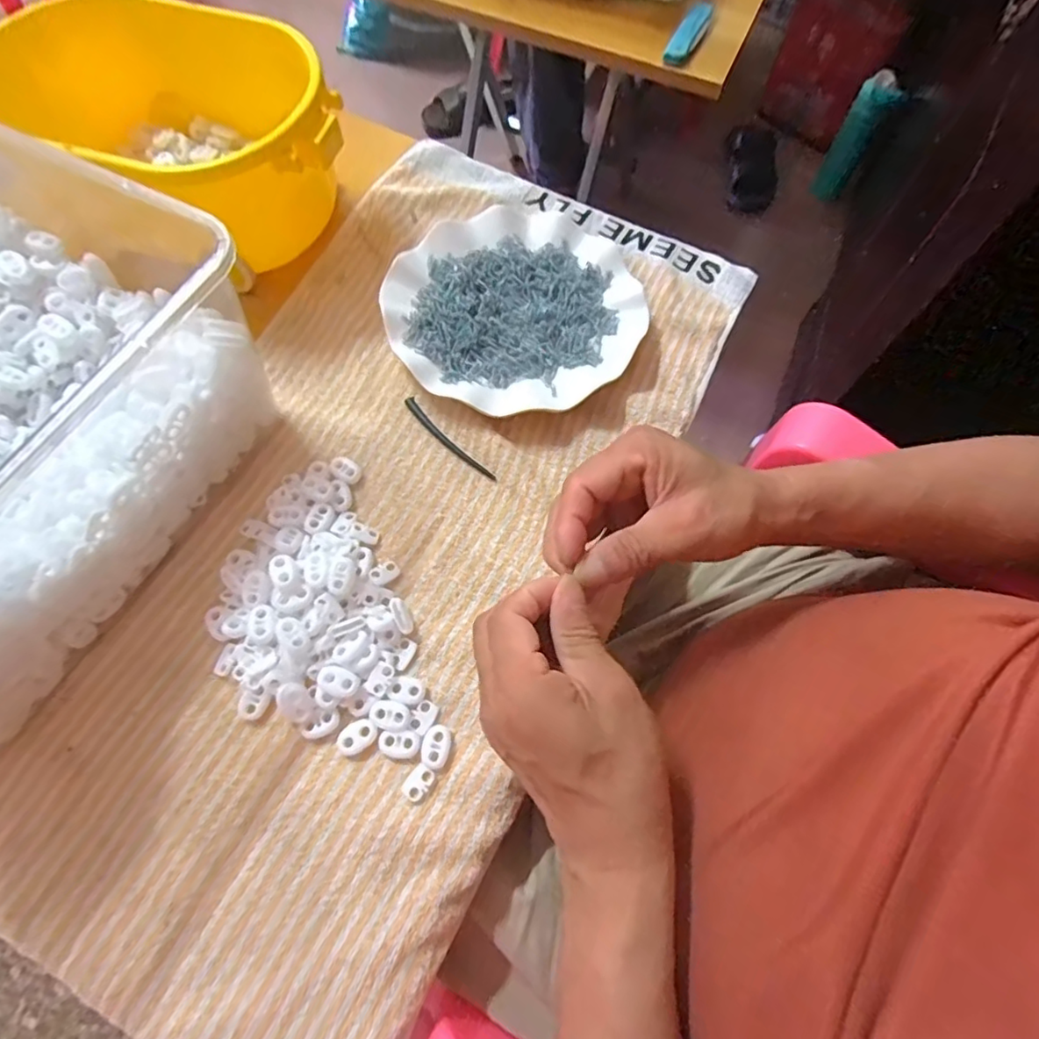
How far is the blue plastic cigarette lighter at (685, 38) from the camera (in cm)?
57.4
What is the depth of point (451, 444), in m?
0.39
